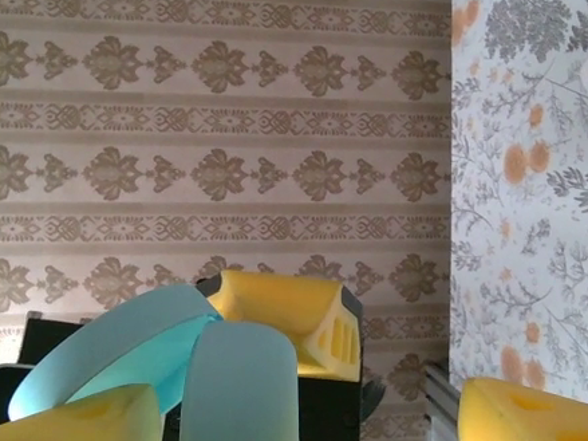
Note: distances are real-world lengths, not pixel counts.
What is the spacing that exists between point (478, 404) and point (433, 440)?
2.327ft

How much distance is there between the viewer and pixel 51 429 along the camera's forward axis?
74 millimetres

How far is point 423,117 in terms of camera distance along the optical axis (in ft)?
2.389

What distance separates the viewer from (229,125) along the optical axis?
27.25 inches

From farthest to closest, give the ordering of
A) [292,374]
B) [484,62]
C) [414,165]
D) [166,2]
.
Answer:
[414,165], [166,2], [484,62], [292,374]

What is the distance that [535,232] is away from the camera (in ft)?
1.584

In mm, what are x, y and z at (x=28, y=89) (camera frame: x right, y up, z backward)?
(-333, 165, -653)

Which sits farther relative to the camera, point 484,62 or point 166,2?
point 166,2

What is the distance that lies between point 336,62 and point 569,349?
456 mm

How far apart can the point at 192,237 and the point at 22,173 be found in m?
0.226

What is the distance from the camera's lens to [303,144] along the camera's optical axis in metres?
0.707

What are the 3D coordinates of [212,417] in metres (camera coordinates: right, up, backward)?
(-0.013, -0.031, -0.084)

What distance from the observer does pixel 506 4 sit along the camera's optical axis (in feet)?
1.714

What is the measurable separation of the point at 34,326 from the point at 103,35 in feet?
1.869

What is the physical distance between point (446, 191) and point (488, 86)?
0.205 metres

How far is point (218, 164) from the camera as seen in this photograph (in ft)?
2.274

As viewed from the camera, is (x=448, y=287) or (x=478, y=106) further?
(x=448, y=287)

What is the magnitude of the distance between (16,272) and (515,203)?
23.41 inches

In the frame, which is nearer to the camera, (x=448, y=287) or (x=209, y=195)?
(x=209, y=195)

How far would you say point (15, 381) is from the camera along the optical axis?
0.167 m

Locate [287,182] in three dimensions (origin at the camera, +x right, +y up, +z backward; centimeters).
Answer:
(-0.9, 5.1, -70.7)

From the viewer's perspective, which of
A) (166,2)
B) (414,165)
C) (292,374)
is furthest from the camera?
(414,165)

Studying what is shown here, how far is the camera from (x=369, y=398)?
0.228m
